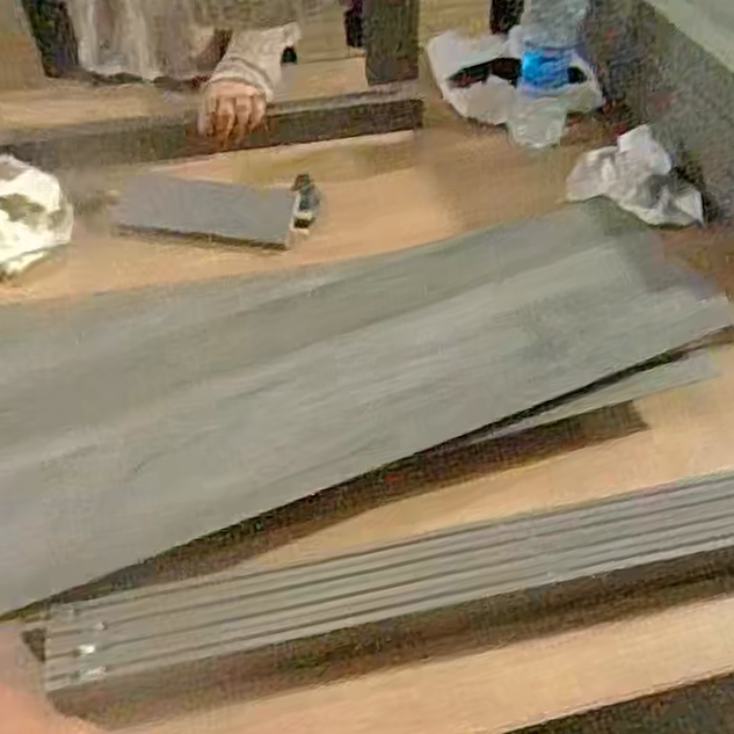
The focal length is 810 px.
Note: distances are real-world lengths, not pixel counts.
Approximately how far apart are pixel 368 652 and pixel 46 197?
0.620 m

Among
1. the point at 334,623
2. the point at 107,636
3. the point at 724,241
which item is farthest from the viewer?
the point at 724,241

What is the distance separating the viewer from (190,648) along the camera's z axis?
0.564 metres

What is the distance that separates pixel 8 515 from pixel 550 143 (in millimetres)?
748

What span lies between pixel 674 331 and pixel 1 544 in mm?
552

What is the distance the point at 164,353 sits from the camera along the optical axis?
72.6 cm

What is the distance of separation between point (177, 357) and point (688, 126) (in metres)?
0.606

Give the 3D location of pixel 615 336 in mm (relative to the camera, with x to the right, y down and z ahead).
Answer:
(211, -25, 683)

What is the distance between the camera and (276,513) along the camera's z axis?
602 millimetres

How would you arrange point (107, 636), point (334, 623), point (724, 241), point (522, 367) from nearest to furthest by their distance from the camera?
point (107, 636) < point (334, 623) < point (522, 367) < point (724, 241)

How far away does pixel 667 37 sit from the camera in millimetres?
890

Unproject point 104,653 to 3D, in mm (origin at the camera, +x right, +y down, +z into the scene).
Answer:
(-174, 191, 538)

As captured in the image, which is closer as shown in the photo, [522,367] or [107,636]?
[107,636]

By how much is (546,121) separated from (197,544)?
0.692 metres

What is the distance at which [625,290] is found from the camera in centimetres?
72.7

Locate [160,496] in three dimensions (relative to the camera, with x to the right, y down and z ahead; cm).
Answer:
(-15.4, 9.7, 60.6)

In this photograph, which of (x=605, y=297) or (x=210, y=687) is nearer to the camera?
(x=210, y=687)

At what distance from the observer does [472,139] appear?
3.394ft

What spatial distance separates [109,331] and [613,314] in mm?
452

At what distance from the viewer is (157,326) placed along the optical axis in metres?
0.747

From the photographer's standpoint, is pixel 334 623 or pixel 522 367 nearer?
pixel 334 623

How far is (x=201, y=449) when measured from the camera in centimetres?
64.0

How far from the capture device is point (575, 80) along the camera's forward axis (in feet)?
3.181
